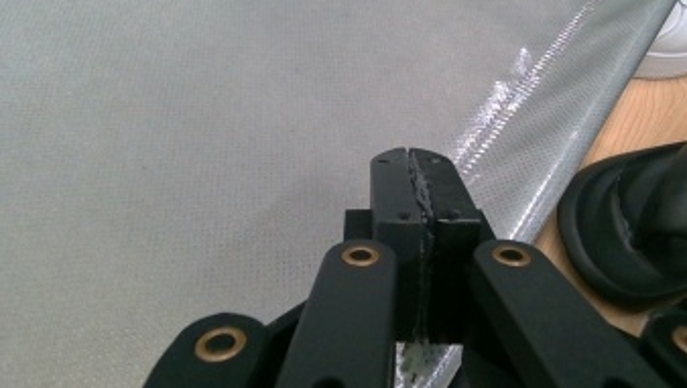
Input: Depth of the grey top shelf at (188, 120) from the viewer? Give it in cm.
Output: 12.5 cm
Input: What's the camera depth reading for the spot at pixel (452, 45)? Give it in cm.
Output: 14.6 cm
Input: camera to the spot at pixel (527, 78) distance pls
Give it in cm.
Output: 13.9 cm
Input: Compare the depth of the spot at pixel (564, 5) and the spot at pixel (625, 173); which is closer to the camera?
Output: the spot at pixel (564, 5)
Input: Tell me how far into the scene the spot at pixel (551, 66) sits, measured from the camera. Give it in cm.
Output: 14.1 cm
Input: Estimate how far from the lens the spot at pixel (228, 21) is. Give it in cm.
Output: 14.3 cm
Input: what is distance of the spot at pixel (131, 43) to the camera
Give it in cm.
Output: 13.6 cm
